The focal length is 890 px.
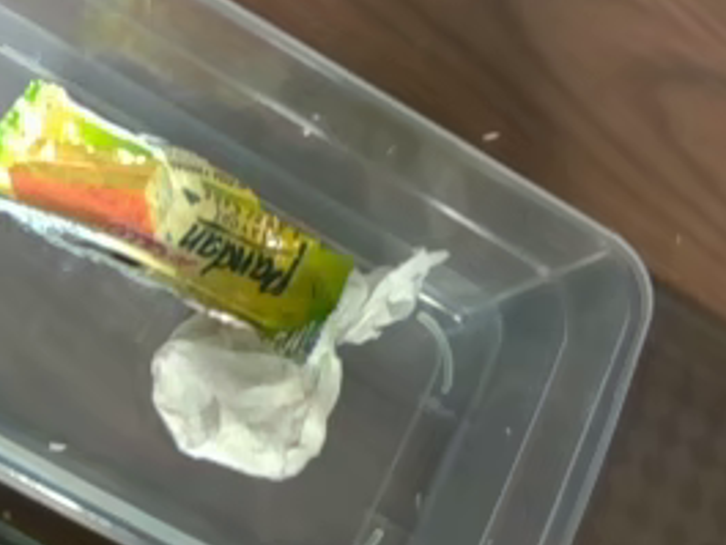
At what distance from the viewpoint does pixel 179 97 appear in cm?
31.1

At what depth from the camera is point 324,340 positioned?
11.54 inches

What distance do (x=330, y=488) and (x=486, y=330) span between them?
8.2cm

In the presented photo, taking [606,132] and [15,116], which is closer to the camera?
[15,116]

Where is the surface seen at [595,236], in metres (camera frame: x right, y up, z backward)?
(0.067, 0.010, -0.256)

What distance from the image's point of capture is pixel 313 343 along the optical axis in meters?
0.292

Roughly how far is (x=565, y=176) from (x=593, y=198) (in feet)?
0.050

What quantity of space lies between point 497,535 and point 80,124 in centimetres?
19.2

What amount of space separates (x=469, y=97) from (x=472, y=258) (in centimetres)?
10.6

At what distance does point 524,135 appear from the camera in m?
0.380

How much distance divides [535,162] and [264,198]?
0.124 metres

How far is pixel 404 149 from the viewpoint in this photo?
26.4 centimetres

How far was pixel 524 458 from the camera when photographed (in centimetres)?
26.2

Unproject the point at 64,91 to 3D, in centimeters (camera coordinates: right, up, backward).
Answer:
(-10.5, 6.3, -30.8)

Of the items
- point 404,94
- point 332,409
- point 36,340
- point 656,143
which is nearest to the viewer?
point 36,340

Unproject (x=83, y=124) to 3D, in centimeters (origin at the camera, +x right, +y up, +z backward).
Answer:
(-9.7, 5.2, -30.7)

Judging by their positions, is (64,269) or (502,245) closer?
(502,245)

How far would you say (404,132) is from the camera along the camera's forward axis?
0.259 metres

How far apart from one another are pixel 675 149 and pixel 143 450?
26.3 centimetres

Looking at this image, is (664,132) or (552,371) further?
(664,132)

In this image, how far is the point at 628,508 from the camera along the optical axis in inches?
13.76

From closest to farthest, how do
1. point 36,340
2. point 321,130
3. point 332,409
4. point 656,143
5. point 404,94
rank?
point 321,130
point 36,340
point 332,409
point 404,94
point 656,143

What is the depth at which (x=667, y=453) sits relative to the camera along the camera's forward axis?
360 millimetres
